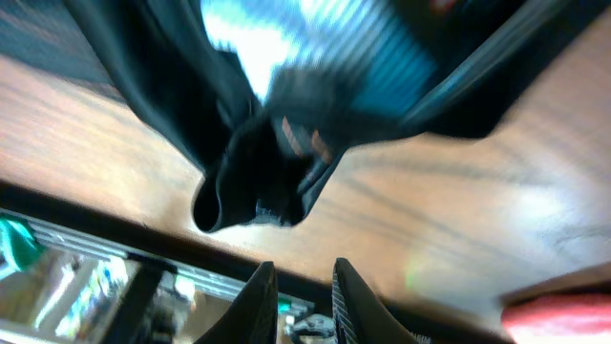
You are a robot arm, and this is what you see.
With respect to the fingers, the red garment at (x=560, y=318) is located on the right.
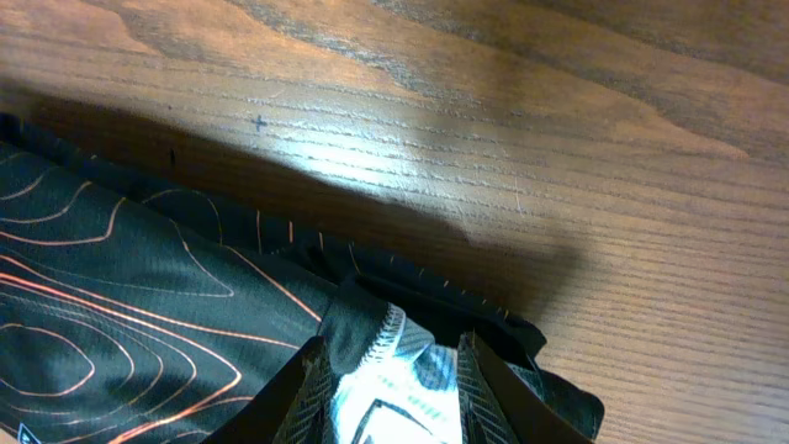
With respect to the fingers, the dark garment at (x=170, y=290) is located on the left.
